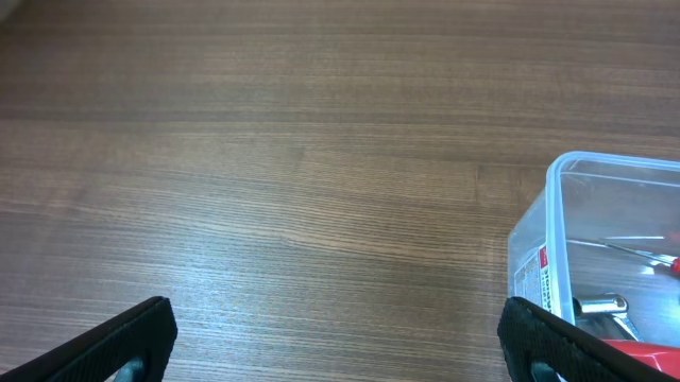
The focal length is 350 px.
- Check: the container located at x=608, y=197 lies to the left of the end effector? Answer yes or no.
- No.
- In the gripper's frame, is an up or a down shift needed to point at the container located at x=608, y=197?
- Down.
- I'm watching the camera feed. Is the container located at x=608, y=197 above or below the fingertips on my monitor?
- Above.
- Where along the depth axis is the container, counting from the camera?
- About 0.22 m.
